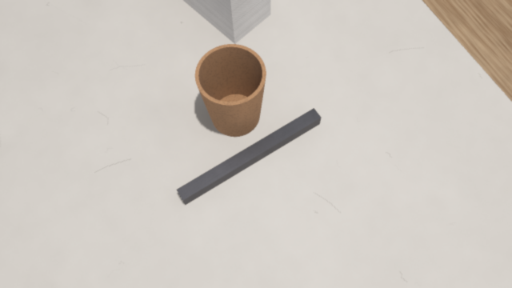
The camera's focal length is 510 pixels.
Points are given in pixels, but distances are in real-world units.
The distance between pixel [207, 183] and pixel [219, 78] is 8.2 centimeters.
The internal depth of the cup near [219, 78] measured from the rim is 6.0 centimeters.
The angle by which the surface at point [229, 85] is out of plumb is 5°.
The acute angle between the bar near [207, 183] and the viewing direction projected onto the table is 60°.
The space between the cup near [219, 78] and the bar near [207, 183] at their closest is 1.3 centimeters.
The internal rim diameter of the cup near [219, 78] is 4.5 centimeters.
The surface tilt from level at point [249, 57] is 85°.
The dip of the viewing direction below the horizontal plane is 66°.
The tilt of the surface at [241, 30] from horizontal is 90°.
